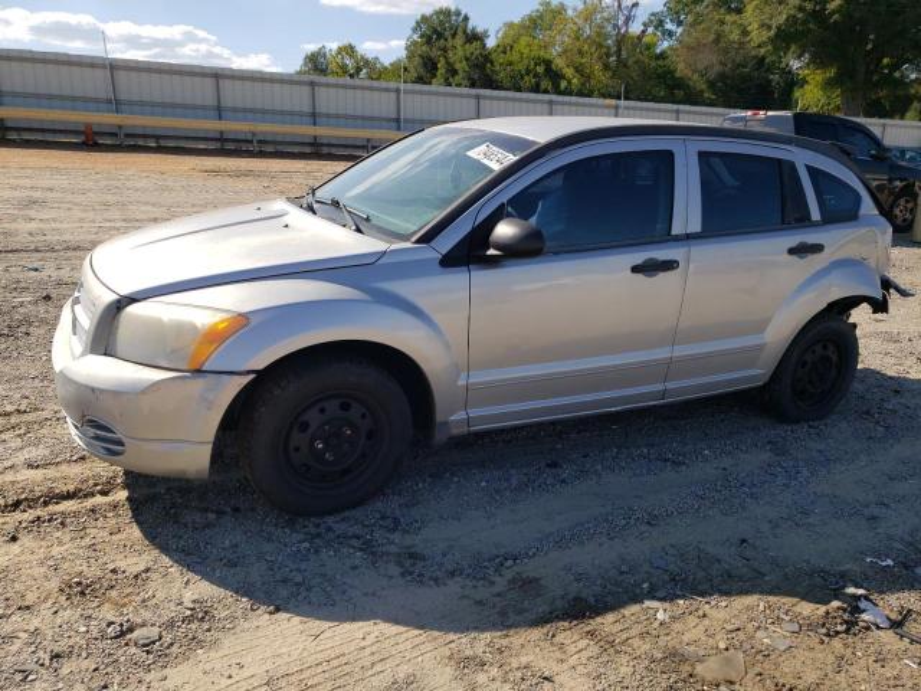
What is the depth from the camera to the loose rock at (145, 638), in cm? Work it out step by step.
Edges: (129, 640), (161, 631)
Real size across the view: about 12.0 cm
Size in pixels = sqrt((161 - 129)^2 + (640 - 631)^2) = 33 px
Focal length: about 790 px
Depth = focal length * real size / size in pixels = 790 * 12.0 / 33 = 287.3 cm
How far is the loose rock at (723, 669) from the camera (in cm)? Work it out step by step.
Edges: (694, 667), (746, 666)
Real size across the view: about 19.0 cm
Size in pixels = sqrt((746 - 694)^2 + (667 - 666)^2) = 52 px
Depth = focal length * real size / size in pixels = 790 * 19.0 / 52 = 288.7 cm
